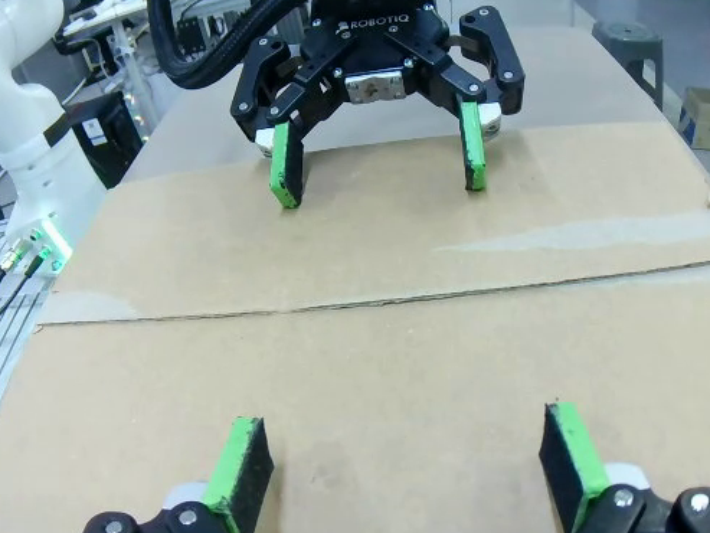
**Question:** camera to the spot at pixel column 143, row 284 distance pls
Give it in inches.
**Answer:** It's about 9.4 inches away.

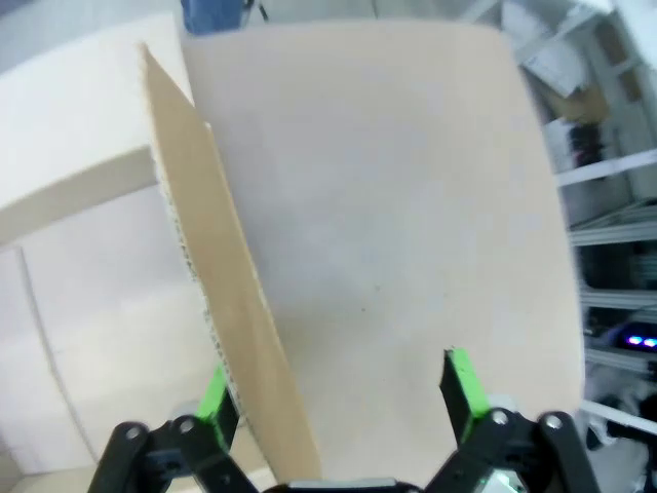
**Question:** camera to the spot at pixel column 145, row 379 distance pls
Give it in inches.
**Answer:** It's about 12.0 inches away.

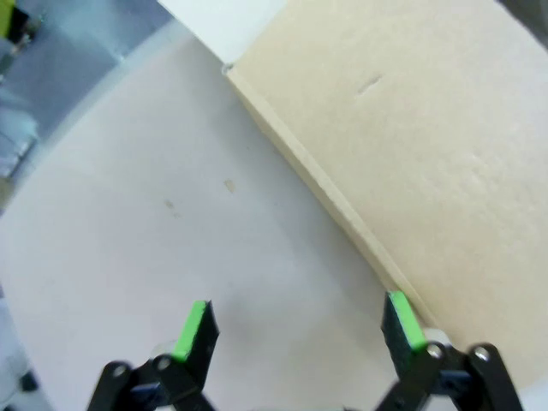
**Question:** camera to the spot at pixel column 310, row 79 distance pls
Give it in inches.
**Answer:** It's about 5.6 inches away.

